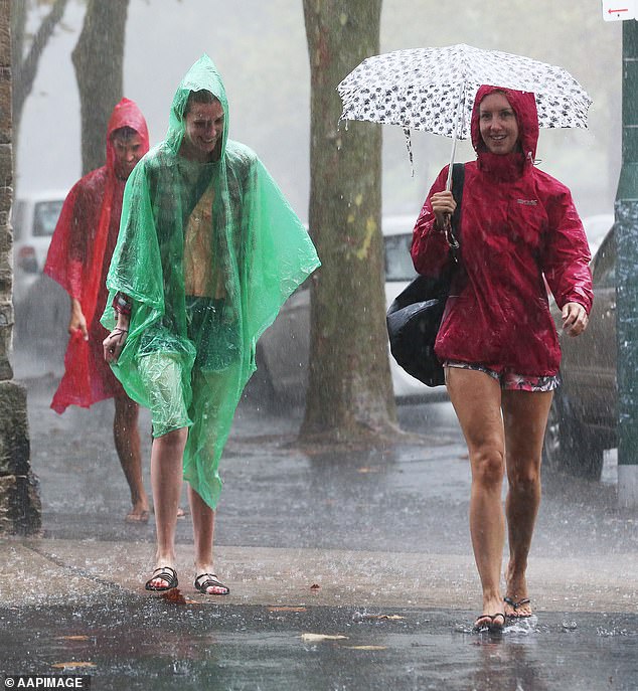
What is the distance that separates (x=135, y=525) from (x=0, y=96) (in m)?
3.13

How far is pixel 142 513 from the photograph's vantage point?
17.4 meters

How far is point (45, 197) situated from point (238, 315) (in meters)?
31.7

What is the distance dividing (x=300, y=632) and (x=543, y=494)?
9899 millimetres

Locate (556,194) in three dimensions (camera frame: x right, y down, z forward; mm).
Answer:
(820, -520, 11258)

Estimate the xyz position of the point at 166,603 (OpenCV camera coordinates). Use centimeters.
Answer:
(-54, 92, 1164)

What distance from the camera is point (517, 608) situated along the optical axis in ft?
37.7

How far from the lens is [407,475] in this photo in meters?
22.1

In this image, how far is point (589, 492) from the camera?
20.5m

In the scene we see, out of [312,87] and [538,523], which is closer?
[538,523]

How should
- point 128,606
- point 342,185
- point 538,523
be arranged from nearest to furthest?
point 128,606 → point 538,523 → point 342,185

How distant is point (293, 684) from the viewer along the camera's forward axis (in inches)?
363

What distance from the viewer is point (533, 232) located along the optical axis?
36.6ft

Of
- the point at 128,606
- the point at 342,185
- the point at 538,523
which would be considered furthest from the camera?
the point at 342,185

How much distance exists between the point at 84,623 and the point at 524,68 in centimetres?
252

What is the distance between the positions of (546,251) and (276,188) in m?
2.03

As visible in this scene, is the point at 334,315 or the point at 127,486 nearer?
the point at 127,486

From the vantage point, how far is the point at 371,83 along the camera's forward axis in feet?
39.4

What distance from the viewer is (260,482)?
859 inches

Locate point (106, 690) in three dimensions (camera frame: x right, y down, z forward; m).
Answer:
(-0.59, 0.96, 9.04)

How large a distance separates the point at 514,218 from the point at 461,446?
1411 cm

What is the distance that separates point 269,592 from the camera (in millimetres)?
12344
